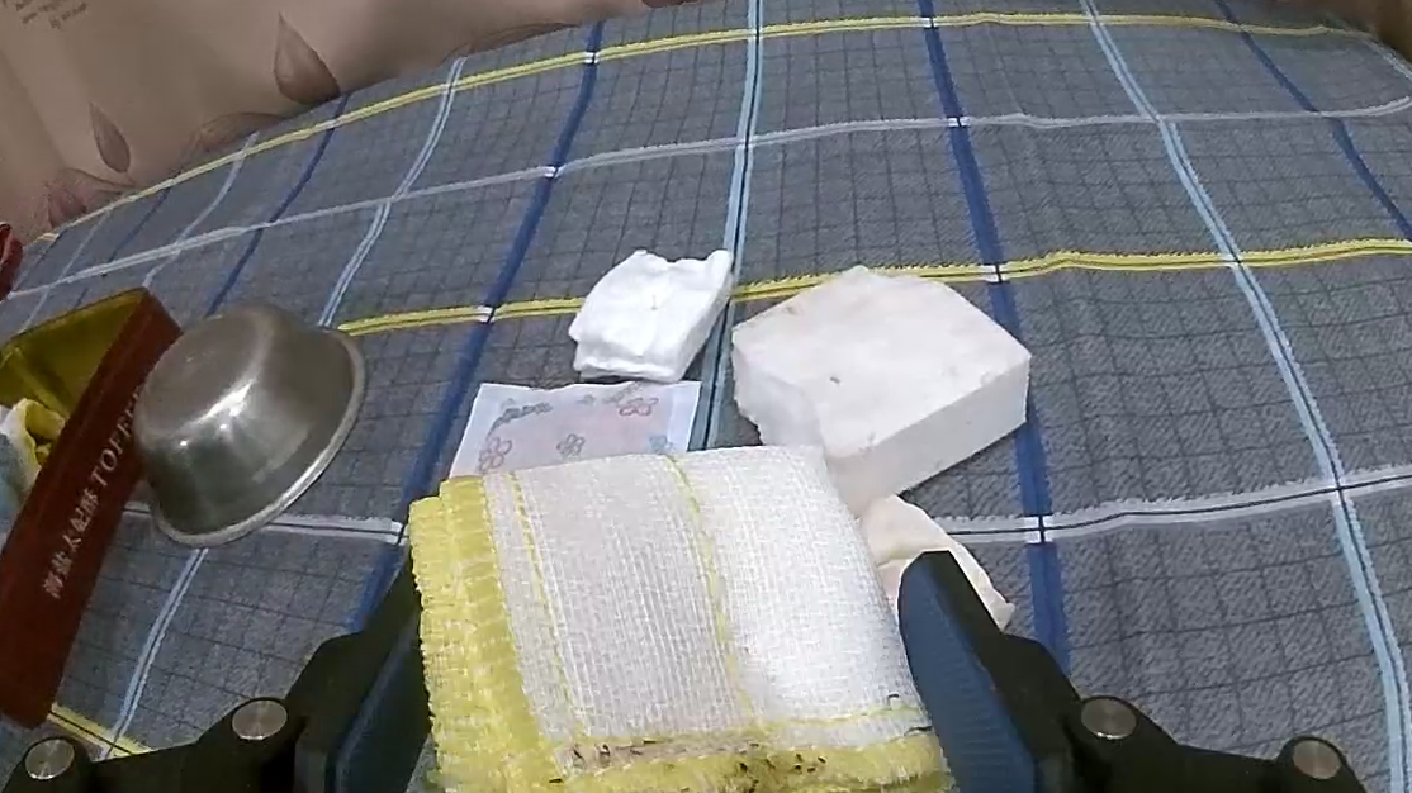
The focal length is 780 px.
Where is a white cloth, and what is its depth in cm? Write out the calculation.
Position in the image: (639, 326)
Opposite edges: (576, 316), (716, 316)
Span in the image = 716 - 576 = 140 px
Real span: about 5.0 cm
Depth = focal length * real span / span in the image = 780 * 5.0 / 140 = 27.9 cm
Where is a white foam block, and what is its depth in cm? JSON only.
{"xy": [879, 371], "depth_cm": 21.5}
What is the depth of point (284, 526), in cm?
27.3
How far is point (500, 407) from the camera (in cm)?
27.8
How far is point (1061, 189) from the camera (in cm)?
29.8
